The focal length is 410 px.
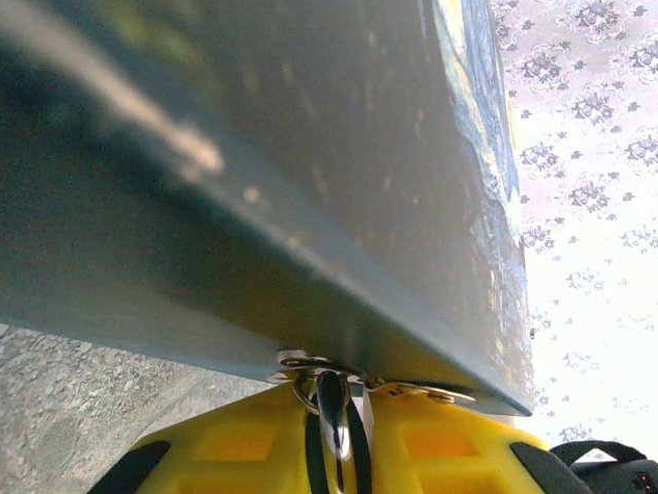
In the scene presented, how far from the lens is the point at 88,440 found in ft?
0.342

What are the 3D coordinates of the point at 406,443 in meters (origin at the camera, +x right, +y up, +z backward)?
(0.012, -0.031, -0.063)

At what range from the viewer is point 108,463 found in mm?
110

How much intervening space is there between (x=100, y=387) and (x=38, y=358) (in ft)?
0.069

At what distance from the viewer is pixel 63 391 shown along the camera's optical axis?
97 millimetres

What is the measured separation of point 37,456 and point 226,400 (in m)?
0.086

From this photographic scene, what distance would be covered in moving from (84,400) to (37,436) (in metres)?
0.013

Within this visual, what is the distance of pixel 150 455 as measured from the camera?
0.195ft

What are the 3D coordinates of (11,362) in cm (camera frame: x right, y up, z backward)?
(-6.6, -2.4, -8.5)

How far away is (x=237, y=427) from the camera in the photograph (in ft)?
0.227

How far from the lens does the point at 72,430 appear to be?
0.326 ft

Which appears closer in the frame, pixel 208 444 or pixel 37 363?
pixel 208 444

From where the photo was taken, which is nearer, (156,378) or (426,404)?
(426,404)

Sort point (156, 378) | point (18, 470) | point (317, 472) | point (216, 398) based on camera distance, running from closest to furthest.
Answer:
1. point (317, 472)
2. point (18, 470)
3. point (156, 378)
4. point (216, 398)

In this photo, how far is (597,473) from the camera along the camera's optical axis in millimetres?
214

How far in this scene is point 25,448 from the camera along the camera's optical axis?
0.088m
